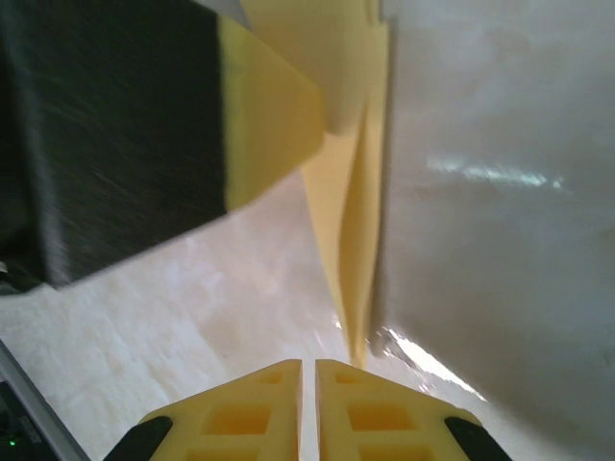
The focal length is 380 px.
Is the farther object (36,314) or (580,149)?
(36,314)

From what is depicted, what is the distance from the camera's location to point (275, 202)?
12.7 cm

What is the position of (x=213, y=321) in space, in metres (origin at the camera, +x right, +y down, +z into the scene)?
(-0.039, 0.036, 0.157)

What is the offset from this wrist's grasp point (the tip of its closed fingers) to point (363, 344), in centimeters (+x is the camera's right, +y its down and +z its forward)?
(1.6, -0.3, 1.9)

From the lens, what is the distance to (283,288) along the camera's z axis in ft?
0.426

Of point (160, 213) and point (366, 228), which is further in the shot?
point (366, 228)

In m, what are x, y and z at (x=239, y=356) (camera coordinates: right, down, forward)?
(-0.027, 0.048, 0.149)

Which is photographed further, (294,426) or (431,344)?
(431,344)

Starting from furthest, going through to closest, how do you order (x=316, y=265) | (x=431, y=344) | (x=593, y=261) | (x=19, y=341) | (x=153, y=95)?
1. (x=19, y=341)
2. (x=316, y=265)
3. (x=431, y=344)
4. (x=593, y=261)
5. (x=153, y=95)

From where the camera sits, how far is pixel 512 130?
8.2 cm

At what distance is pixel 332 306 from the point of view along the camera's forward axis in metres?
0.118

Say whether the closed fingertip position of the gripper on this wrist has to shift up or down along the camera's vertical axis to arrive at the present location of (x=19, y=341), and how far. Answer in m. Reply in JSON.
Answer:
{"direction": "down", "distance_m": 0.064}

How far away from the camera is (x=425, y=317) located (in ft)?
0.328

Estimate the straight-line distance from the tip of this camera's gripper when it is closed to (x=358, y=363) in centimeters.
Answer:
2.5

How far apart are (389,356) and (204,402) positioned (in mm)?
58

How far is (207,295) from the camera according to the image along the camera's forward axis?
0.516 ft

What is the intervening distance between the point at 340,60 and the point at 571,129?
0.196ft

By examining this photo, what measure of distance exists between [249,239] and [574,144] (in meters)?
0.099

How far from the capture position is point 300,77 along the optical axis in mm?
87

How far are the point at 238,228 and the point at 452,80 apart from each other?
8.6cm

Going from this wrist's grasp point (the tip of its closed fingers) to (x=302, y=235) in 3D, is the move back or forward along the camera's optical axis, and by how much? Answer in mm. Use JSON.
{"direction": "forward", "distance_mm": 29}

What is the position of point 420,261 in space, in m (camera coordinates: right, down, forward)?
(0.029, 0.007, 0.099)

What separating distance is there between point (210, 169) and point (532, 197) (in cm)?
6.8

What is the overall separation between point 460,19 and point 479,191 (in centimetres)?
3.9

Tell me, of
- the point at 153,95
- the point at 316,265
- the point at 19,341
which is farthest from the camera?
the point at 19,341

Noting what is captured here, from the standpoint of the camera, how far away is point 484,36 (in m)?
0.083

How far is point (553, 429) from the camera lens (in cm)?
8.4
